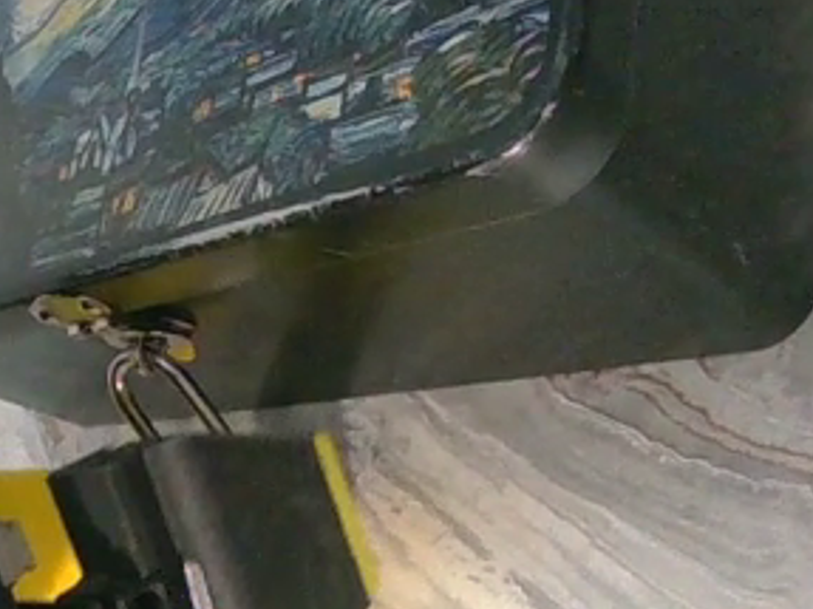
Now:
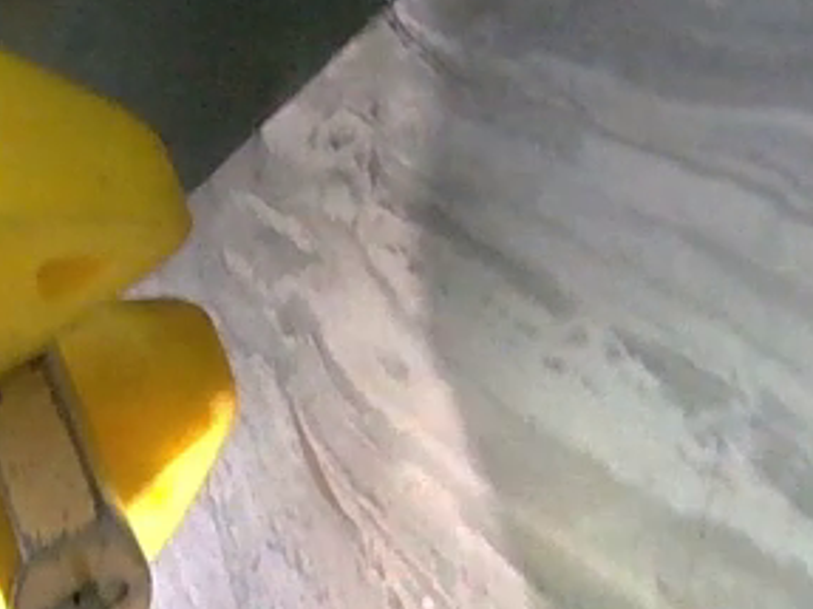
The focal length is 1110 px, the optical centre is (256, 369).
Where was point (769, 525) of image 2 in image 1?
out of view
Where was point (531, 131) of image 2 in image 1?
[480, 469]
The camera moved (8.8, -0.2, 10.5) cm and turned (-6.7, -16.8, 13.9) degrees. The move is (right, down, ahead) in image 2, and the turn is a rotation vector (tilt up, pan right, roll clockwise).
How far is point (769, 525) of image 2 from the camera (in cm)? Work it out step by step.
Same point in image 1: out of view, so can't triangulate
Depth: about 8.0 cm
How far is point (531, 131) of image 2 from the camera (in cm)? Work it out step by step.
Same point in image 1: (480, 469)
Lens distortion: small
Without the rotation = (480, 469) rotated by (6.7, 16.8, -13.9) degrees = (852, 237)
Parallax in x = 852 - 531 = 321 px
Pixels from centre = 852 - 256 = 596 px
Depth = (focal length * move right - pixels from centre * move ahead) / parallax = (1110 * 8.8 - 596 * 10.5) / 321 = (9768 - 6258) / 321 = 3510 / 321 = 10.9 cm
